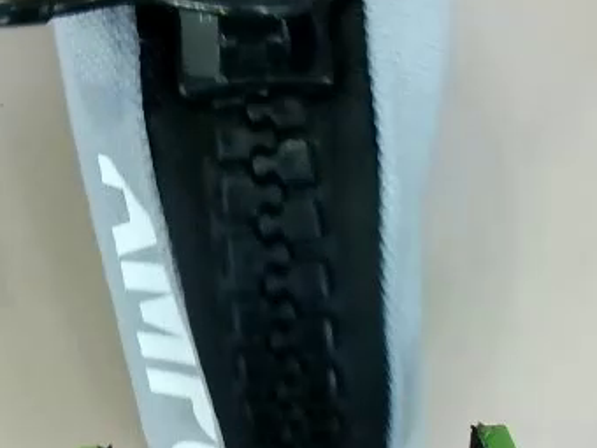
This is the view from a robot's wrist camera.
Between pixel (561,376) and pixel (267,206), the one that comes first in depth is pixel (267,206).
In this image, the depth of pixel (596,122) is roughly 19.3 cm.
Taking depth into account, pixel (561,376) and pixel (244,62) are 19.8 cm apart.
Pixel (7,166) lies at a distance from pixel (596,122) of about 18.1 cm.
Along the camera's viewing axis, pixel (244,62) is 8.1 cm out.
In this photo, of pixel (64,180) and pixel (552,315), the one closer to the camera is pixel (64,180).
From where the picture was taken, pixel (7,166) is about 16.3 cm away.
